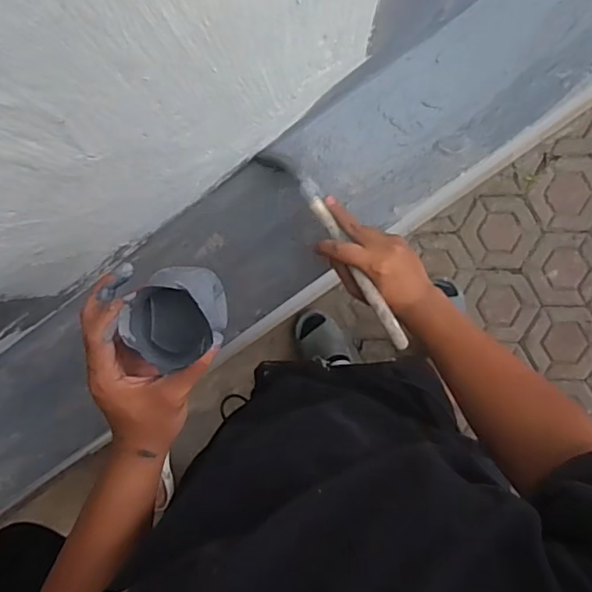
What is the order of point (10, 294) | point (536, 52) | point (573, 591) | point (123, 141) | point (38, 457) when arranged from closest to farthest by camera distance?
point (573, 591) → point (123, 141) → point (10, 294) → point (536, 52) → point (38, 457)

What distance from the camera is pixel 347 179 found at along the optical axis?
2.092 feet

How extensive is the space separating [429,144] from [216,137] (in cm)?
27.8

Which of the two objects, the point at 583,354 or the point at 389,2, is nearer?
the point at 389,2

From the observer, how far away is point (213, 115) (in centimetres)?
43.3

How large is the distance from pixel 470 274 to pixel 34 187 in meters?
1.235

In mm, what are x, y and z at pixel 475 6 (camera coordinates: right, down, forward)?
(202, -326, 587)

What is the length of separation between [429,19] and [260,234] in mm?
303

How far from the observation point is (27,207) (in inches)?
14.92

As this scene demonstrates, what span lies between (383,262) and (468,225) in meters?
0.960

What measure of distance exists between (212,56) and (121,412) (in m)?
0.271

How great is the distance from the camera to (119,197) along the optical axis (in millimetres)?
465

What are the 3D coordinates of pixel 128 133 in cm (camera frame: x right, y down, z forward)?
(-12.0, -11.6, 37.2)

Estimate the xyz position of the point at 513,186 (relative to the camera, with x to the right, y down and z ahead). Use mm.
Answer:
(575, -290, 1375)

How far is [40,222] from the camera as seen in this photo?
1.356 feet

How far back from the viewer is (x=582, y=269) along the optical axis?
1369 millimetres

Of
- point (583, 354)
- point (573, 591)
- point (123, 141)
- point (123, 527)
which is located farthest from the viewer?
point (583, 354)

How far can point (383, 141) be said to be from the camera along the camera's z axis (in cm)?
62.4

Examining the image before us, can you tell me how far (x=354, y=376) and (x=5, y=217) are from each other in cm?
42.9

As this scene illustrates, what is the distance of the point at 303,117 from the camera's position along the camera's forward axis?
575 millimetres

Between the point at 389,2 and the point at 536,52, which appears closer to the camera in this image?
the point at 389,2

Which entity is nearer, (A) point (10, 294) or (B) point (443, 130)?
(A) point (10, 294)

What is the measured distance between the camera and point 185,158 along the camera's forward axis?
47.6cm
